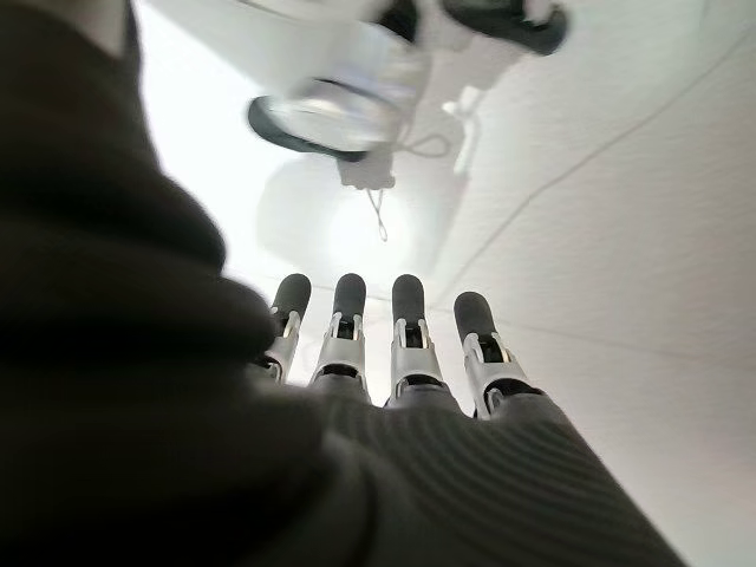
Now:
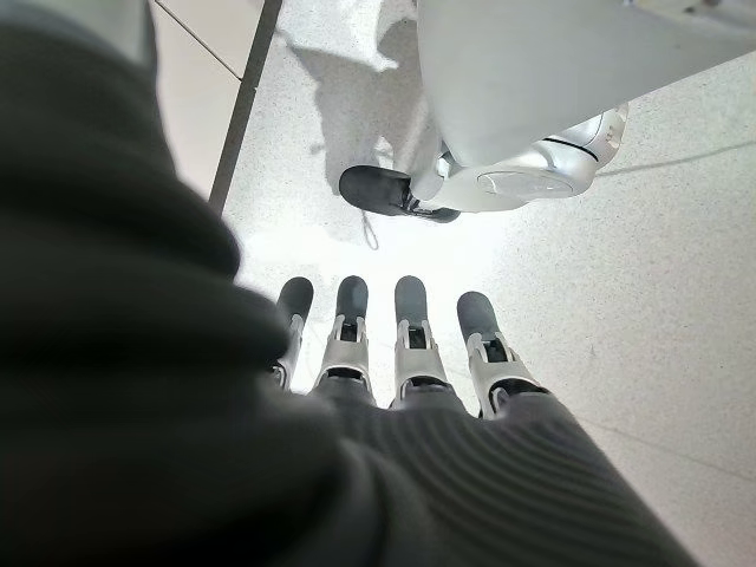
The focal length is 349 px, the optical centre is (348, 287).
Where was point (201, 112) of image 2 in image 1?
out of view
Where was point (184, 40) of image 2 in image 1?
out of view
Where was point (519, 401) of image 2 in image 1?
on the gripper
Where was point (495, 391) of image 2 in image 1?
on the gripper
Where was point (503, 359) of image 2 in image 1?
on the gripper
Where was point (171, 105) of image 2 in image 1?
out of view
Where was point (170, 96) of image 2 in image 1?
out of view
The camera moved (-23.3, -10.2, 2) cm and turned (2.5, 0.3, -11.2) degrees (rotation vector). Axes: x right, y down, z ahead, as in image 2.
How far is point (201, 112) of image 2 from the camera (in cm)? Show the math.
In image 1: out of view, so can't triangulate
Estimated depth: about 38.1 cm
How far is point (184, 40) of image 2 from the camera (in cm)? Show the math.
In image 1: out of view, so can't triangulate
Estimated depth: about 32.3 cm
